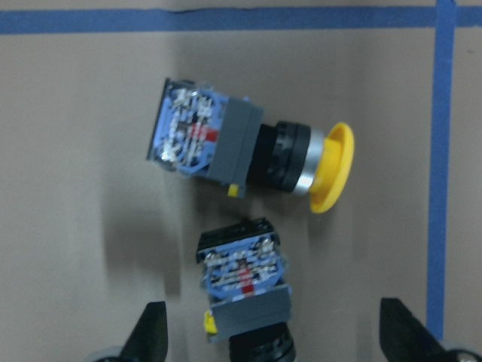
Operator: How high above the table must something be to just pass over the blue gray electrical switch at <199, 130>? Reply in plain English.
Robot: It reaches 1.3 inches.
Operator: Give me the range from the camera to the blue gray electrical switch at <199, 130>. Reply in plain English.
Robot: About 5.3 inches from the camera.
